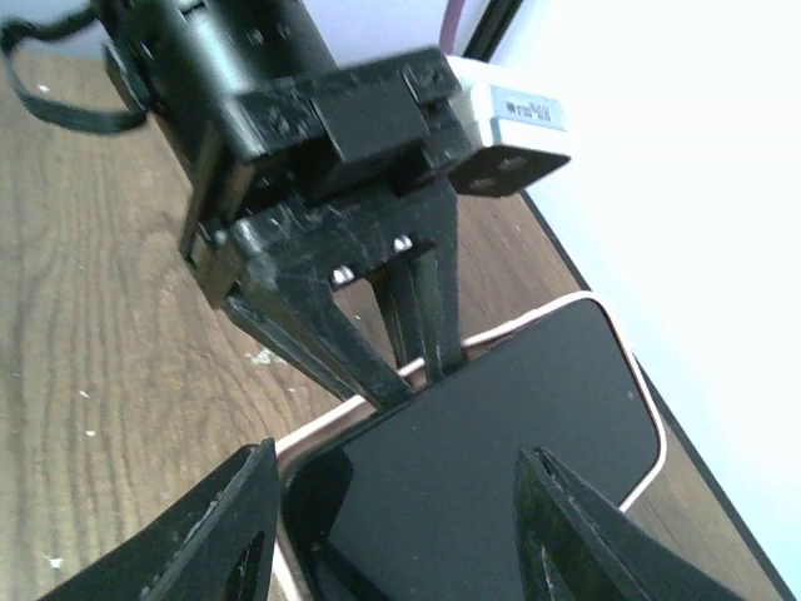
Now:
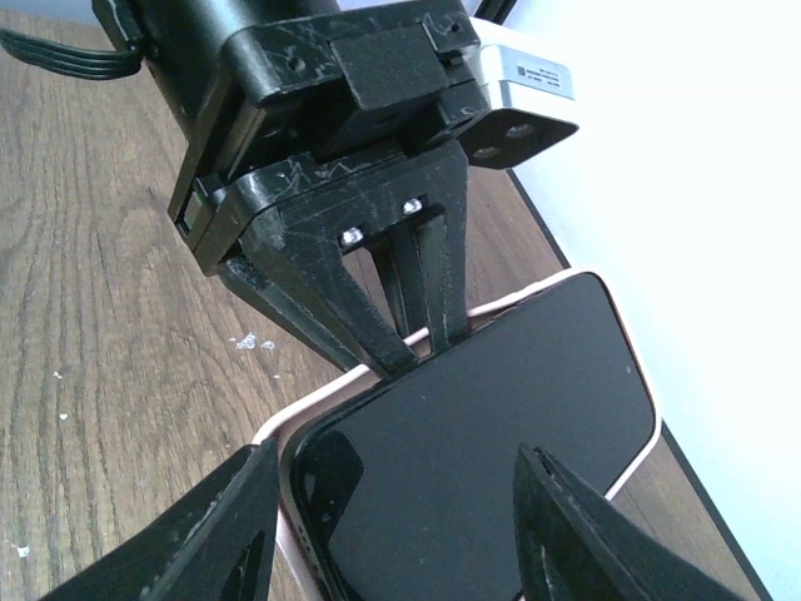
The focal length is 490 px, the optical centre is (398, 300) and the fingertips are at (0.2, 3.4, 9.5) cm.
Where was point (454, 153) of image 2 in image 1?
[444, 191]
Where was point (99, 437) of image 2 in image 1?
[124, 452]
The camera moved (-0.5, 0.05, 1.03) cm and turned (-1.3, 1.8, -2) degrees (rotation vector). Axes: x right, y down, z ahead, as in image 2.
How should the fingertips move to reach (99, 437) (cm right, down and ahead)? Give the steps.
Same point in image 1: (124, 452)
Lens distortion: small
Corrected for the turn = (124, 452) rotated by (1.3, -1.8, 2) degrees = (100, 433)
Parallax in y = 433 - 437 = -4 px, too small to triangulate
Depth ≈ 27.8 cm
Right of the camera ≈ -17.2 cm
Down from the camera ≈ 7.9 cm
From the fingertips = (right, down, depth) - fingertips = (-17.2, 7.9, 27.8) - (0.2, 3.4, 9.5) = (-17.4, 4.5, 18.3) cm
Would the fingertips close on that exact spot? no
